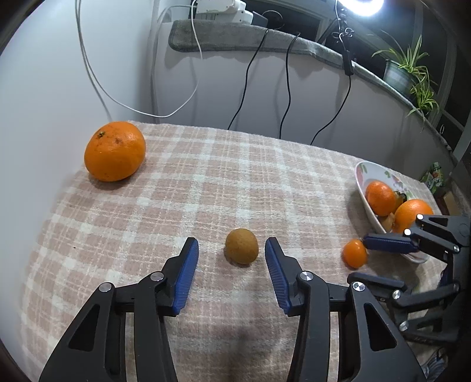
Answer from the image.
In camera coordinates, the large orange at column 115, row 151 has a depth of 14.0 centimeters.
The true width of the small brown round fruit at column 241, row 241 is 2.5 centimeters.
